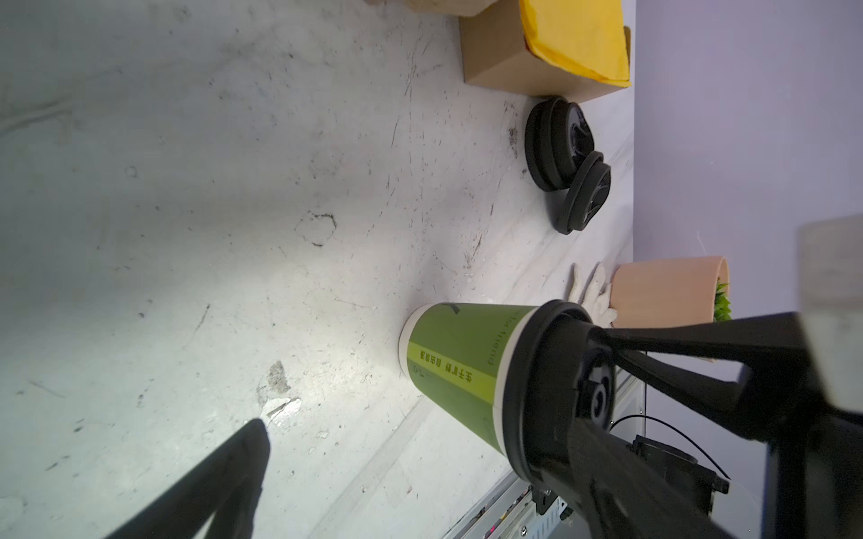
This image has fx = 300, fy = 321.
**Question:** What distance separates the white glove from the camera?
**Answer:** 43.1 cm.

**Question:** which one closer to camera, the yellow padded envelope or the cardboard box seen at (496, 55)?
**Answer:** The cardboard box.

